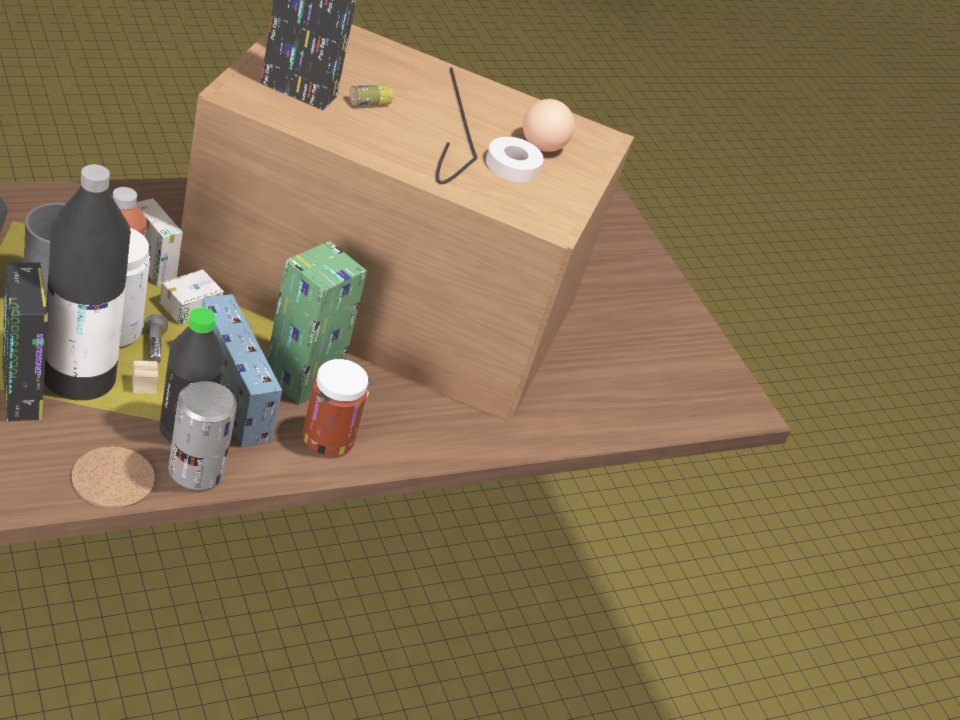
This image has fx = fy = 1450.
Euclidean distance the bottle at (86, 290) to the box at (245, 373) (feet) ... 0.7
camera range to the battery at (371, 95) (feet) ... 6.1
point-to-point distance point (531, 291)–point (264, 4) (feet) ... 8.9
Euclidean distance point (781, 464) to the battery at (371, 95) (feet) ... 5.8
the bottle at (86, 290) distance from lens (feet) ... 5.4
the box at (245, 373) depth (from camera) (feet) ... 5.7
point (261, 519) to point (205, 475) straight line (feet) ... 3.7
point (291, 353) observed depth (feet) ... 6.0
